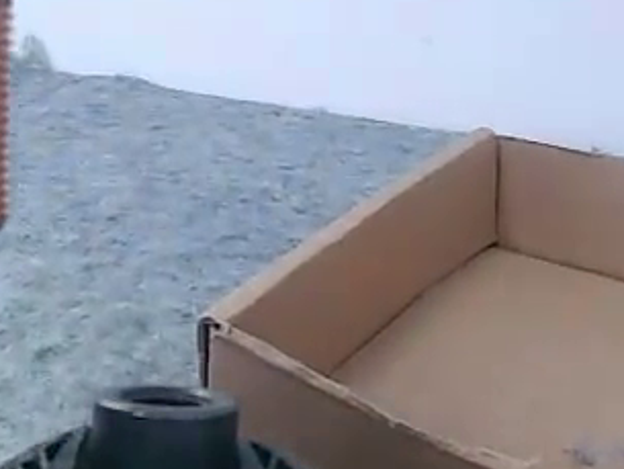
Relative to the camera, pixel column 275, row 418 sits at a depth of 20 cm.
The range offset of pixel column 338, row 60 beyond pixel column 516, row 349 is 19 cm.
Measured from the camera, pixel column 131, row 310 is 30 cm away.
